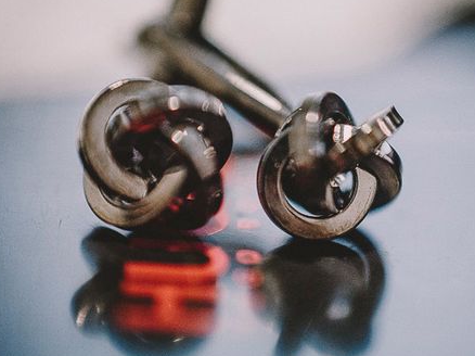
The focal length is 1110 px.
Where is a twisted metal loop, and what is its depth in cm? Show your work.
Location: (153, 154)
Edges: (86, 110), (220, 198)
Size in the image = √((220 - 86)² + (198 - 110)²) = 160 px
Real size ≈ 1.4 cm
Distance from the camera = focal length · real size / size in the image = 1110 · 1.4 / 160 = 9.7 cm
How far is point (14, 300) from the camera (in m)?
0.092
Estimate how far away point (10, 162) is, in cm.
12.0
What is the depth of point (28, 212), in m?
0.107
